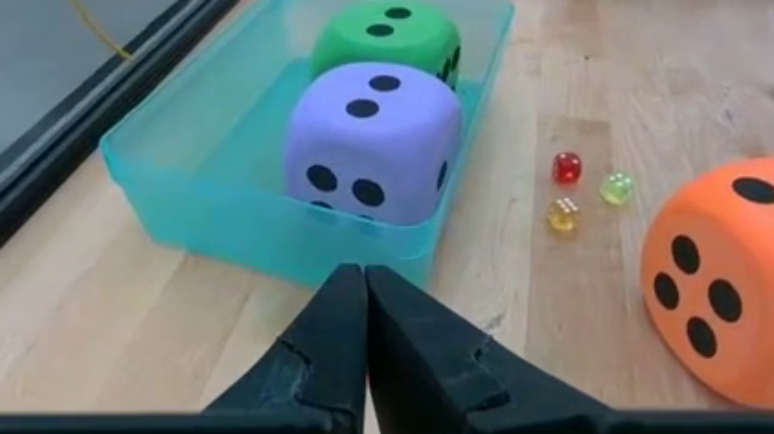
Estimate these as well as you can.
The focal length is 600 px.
Pushed sideways the short way to the frame's border, which border does the orange die at pixel x=765, y=256 hit, right or left?
right
If the two objects were slid sideways until they lined up along the camera's line of sight, which would block the other from view, the orange die at pixel x=765, y=256 or the green die at pixel x=394, y=30?
the orange die
Counting pixel columns from the left edge, does the green die at pixel x=394, y=30 sit in a lower-numbered column than the orange die at pixel x=765, y=256?
yes
First claim: the green die at pixel x=394, y=30 is not nearer the camera than the orange die at pixel x=765, y=256. Second claim: the orange die at pixel x=765, y=256 is not nearer the camera than the green die at pixel x=394, y=30. Which is accurate, the second claim or the first claim?
the first claim
